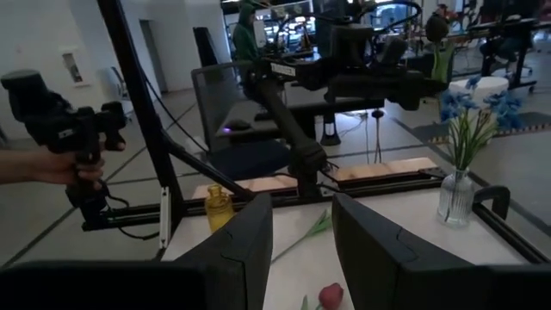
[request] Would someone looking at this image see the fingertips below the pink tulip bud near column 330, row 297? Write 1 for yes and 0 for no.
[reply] 0
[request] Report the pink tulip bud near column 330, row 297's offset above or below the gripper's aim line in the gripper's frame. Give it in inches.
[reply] 12.5 in down
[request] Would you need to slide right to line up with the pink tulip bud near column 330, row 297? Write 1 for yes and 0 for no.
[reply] 1
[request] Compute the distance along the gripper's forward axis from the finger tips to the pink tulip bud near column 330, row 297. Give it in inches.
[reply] 9.8 in
